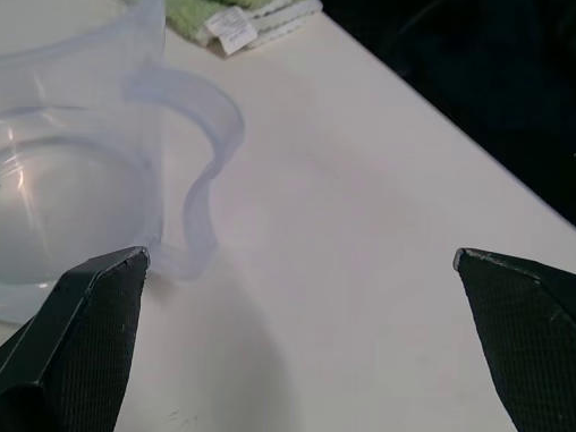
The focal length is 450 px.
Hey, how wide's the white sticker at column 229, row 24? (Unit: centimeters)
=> 2.4 cm
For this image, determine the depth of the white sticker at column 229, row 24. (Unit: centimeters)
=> 29.2 cm
